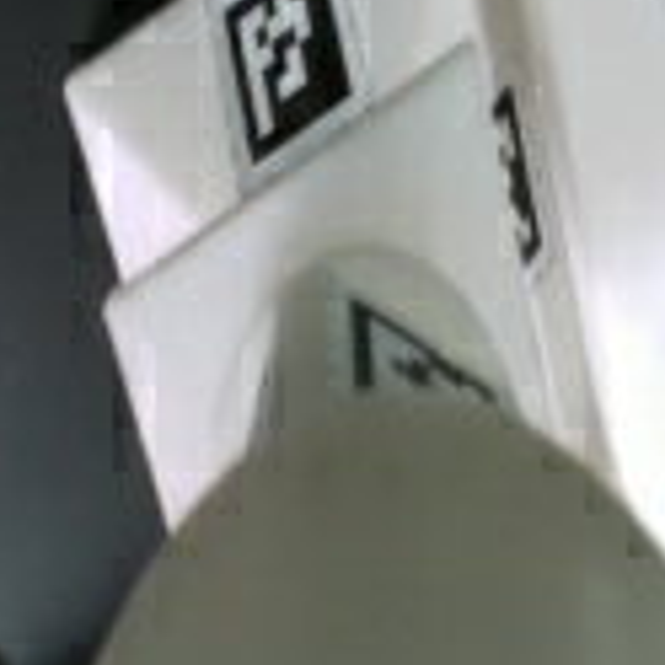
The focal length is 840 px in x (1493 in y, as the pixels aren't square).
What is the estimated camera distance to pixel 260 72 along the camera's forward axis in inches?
6.46

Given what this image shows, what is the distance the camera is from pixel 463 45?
11.9 cm

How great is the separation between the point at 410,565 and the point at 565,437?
133 mm

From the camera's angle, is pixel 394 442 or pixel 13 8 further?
pixel 13 8

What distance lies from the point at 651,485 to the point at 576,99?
4.8 centimetres

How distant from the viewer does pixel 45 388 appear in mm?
192

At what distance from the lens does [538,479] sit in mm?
65

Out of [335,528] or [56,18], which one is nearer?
[335,528]

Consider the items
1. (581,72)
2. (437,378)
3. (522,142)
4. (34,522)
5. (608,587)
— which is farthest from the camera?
(34,522)

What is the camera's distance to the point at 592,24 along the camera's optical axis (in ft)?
0.495

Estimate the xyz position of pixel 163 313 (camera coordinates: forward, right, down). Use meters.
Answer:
(0.124, -0.025, -0.002)

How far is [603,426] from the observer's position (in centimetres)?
18.0

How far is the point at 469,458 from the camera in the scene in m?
0.066

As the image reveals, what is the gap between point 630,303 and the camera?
162 mm

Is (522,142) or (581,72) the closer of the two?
(581,72)

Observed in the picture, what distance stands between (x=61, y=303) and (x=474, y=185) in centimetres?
10.6

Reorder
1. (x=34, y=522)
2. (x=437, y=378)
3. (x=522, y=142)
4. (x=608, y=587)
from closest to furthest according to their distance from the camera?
(x=608, y=587) → (x=437, y=378) → (x=522, y=142) → (x=34, y=522)

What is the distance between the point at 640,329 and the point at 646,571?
10.6 cm

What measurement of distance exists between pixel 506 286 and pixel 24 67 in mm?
110

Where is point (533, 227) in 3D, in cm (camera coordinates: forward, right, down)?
(17.6, 4.2, -1.2)

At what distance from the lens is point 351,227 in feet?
0.399

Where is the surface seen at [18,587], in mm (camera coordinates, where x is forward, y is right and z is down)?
(201, -74, 34)
